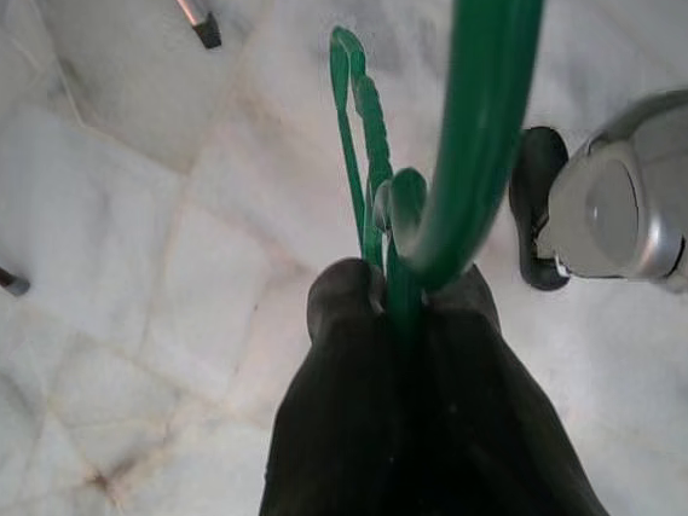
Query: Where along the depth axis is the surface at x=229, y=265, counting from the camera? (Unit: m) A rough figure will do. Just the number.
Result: 0.66
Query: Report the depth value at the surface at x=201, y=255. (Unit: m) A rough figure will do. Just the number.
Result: 0.66
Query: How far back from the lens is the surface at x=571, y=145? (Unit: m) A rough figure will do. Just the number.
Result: 0.56
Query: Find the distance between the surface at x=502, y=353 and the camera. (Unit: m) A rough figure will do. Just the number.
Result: 0.07
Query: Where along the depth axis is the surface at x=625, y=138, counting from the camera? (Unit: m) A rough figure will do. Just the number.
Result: 0.24
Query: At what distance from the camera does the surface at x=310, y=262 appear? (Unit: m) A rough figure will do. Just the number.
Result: 0.64
